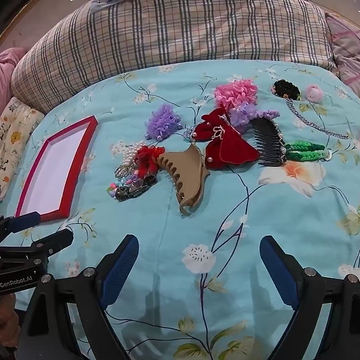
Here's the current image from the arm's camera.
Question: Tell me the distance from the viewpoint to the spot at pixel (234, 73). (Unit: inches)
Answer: 14.9 inches

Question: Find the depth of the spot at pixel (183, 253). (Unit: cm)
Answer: 16.1 centimetres

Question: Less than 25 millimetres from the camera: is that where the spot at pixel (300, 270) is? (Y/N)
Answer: N

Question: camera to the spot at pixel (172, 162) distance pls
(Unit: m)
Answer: 0.233 metres

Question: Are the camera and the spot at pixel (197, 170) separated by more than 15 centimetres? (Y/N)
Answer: Y

